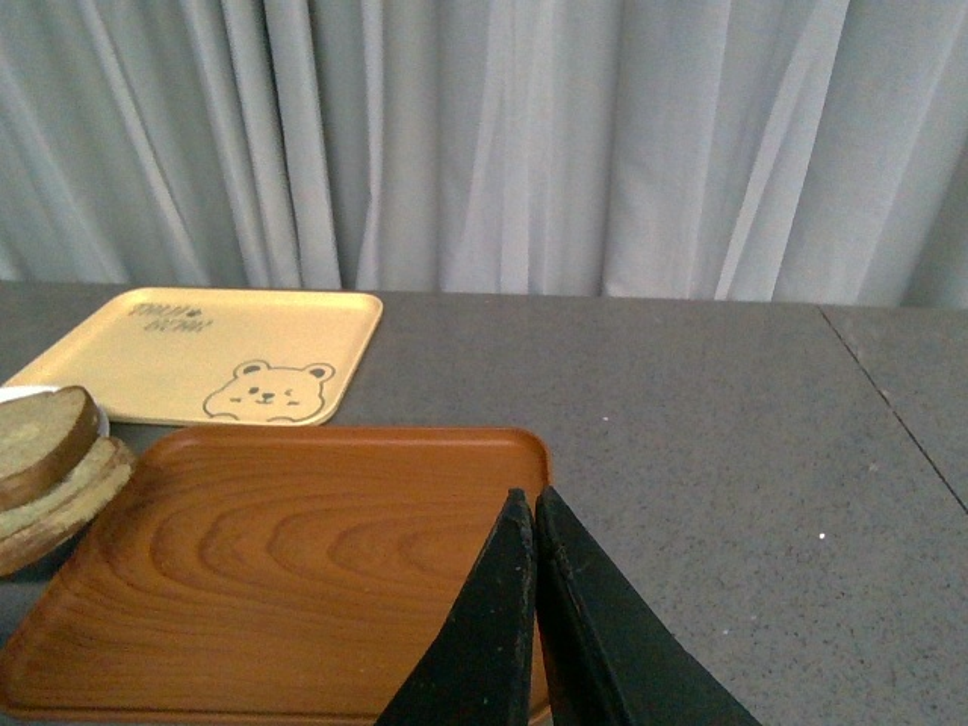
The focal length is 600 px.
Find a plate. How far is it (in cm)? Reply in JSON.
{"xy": [170, 356], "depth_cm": 58.8}
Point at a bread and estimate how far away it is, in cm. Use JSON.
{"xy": [49, 430], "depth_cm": 37.7}
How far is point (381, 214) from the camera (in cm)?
65.2
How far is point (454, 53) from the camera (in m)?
0.540
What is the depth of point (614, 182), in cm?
60.4
